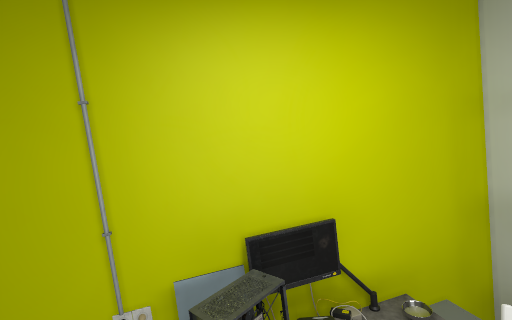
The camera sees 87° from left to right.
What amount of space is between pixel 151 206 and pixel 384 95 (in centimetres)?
144.1

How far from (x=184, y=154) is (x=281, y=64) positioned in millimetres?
691

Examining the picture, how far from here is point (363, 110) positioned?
157.3 centimetres

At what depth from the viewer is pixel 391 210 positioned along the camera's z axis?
5.448 ft

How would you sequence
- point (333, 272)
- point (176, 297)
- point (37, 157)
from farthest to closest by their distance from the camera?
point (333, 272), point (176, 297), point (37, 157)

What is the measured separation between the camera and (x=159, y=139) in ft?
4.228

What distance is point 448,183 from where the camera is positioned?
1.768 m

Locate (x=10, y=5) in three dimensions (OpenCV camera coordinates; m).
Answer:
(-1.014, -0.638, 1.111)

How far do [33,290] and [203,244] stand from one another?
75.0 cm

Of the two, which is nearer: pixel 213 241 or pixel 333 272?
pixel 213 241

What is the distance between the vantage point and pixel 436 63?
1692mm

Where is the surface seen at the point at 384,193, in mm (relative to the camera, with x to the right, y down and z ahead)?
(783, 204, 1641)

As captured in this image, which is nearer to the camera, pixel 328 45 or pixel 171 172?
pixel 171 172

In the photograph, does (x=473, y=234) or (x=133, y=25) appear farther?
(x=473, y=234)

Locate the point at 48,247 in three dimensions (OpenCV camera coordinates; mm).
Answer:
(-918, 387, 1191)

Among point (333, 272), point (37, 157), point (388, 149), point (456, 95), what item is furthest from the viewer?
point (456, 95)

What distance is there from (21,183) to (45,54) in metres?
0.562

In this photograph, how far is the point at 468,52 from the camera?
1755mm

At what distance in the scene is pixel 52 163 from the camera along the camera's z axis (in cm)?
117.9

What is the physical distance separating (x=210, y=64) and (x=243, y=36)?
0.744ft

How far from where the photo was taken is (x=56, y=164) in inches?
46.58

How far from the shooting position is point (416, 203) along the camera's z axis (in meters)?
1.708

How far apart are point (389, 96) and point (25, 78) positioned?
1.838 metres
